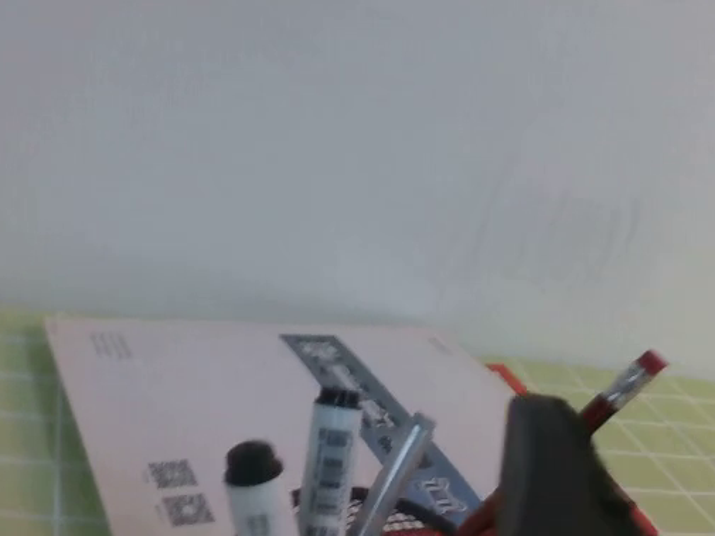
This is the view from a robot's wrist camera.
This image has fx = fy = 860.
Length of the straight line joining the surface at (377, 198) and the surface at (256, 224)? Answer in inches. Roughly 3.4 inches.
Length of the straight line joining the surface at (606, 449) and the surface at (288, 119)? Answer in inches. Roughly 12.0 inches.
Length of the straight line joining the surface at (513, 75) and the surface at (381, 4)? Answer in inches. Roughly 4.2 inches.
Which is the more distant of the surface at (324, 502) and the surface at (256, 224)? The surface at (256, 224).
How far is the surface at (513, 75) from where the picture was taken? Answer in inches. Roughly 22.9 inches.
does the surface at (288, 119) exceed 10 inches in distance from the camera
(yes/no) Yes.
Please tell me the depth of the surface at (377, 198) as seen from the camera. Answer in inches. Roughly 23.4 inches.
